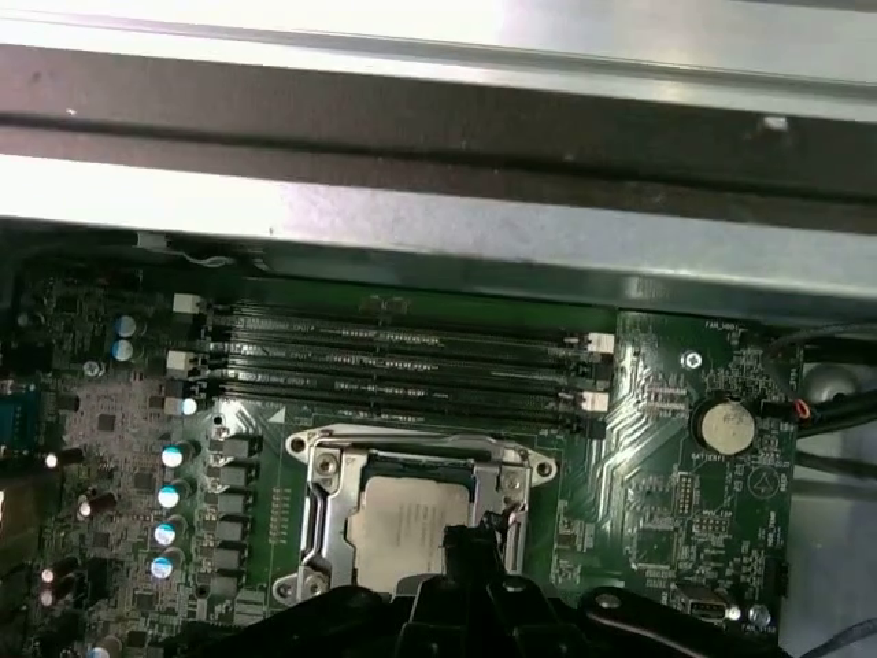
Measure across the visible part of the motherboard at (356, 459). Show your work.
True span: about 29.6 cm
Edge pixels: (30, 459), (792, 459)
Apparent span = 792 - 30 = 762 px
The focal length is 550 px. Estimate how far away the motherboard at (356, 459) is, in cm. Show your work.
Distance from the camera = focal length * true span / apparent span = 550 * 29.6 / 762 = 21.4 cm
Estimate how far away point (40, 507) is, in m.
0.200
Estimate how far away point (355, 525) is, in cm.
20.2
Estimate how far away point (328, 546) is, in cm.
20.3
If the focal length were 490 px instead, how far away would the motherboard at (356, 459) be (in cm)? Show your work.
Distance from the camera = focal length * true span / apparent span = 490 * 29.6 / 762 = 19.0 cm
